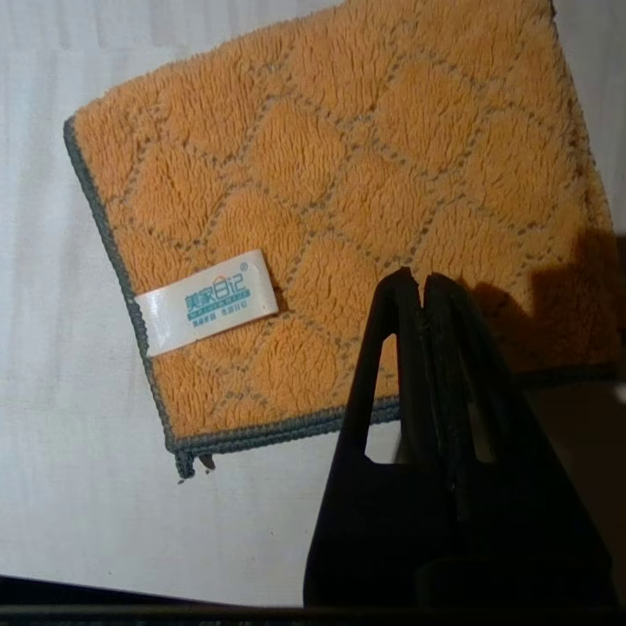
### The label stays put; if you carried the cloth near (343, 192) there, would you move it right or left across the image?
left

### Based on the photo, is the label too wide to grip with fingers that open to 5 cm? (yes/no)
no

### Starting at the label in the picture, would you move down or up to reach the cloth near (343, 192)?
up

